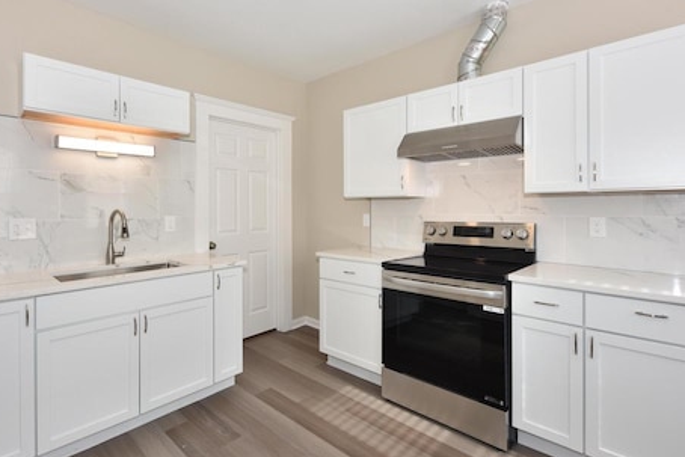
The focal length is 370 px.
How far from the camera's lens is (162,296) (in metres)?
2.26

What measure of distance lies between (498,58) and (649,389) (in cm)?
214

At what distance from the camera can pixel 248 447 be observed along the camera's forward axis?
2.13 meters

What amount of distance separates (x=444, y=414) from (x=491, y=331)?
2.08 feet

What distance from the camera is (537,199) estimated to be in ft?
8.38

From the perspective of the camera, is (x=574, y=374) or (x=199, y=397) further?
(x=199, y=397)

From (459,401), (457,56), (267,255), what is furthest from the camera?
(267,255)

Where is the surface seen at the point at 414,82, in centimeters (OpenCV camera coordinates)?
(61, -128, 320)

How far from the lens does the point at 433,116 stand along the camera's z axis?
8.72ft

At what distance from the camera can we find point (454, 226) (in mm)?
2887

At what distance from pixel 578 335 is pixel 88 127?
10.5ft

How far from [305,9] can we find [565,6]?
171 centimetres

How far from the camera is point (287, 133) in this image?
12.7ft

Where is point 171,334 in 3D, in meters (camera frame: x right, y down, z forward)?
(-1.09, 0.66, 2.33)

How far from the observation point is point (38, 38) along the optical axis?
2.17 meters

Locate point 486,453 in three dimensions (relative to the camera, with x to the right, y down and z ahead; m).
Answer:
(0.76, 1.20, 2.17)

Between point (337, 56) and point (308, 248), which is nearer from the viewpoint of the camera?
point (337, 56)

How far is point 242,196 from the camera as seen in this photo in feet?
11.8

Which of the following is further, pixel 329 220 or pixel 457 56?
pixel 329 220

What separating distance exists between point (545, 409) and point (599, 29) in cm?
222

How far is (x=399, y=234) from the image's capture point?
331 cm

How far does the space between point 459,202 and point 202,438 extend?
2.33 m

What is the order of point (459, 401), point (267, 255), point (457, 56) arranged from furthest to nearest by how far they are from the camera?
1. point (267, 255)
2. point (457, 56)
3. point (459, 401)
